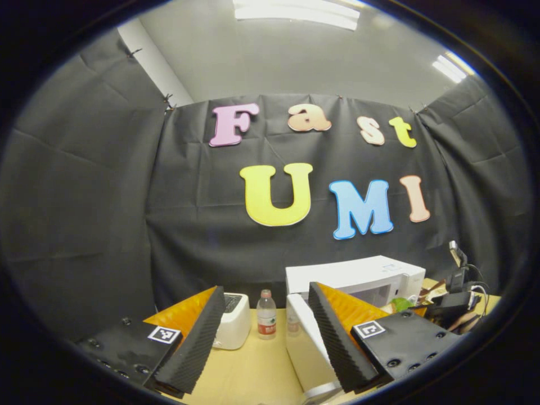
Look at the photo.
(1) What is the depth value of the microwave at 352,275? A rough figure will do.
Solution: 0.48 m
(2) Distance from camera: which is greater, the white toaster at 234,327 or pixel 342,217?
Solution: Pixel 342,217
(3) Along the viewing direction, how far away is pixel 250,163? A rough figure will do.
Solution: 0.88 m
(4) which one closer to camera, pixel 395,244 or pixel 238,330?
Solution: Pixel 238,330
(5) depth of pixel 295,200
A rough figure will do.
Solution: 0.82 m
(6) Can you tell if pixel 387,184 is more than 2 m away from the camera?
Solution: No
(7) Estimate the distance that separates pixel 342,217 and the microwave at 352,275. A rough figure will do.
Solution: 0.39 m
